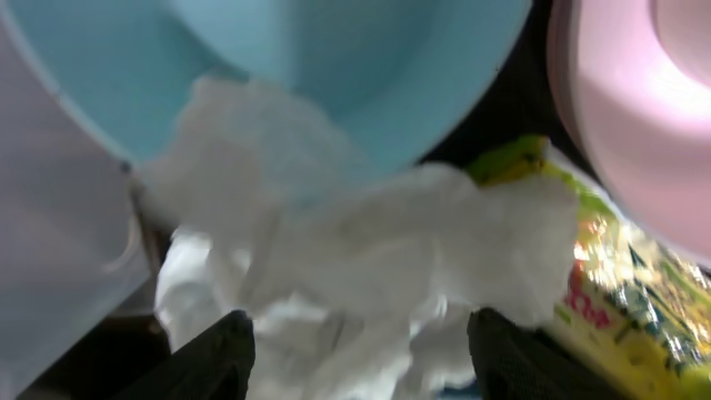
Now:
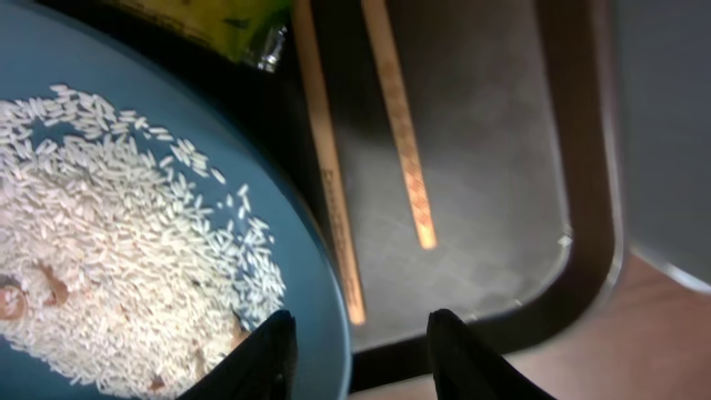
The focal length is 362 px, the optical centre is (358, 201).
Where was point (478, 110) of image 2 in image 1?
out of view
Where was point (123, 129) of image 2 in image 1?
out of view
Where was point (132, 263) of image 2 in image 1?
out of view
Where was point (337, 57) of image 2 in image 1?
out of view
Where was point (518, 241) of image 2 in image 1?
out of view
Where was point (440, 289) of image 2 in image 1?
out of view
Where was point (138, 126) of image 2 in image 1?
out of view
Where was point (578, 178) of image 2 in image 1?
out of view
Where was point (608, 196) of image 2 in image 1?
out of view
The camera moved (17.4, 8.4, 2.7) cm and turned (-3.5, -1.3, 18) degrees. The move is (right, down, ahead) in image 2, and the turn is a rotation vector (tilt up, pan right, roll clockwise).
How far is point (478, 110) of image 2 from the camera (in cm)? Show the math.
Same point in image 1: out of view, so can't triangulate
Estimated depth ≈ 12.7 cm
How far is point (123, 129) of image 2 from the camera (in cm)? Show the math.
Same point in image 1: out of view, so can't triangulate
Estimated depth ≈ 12.3 cm
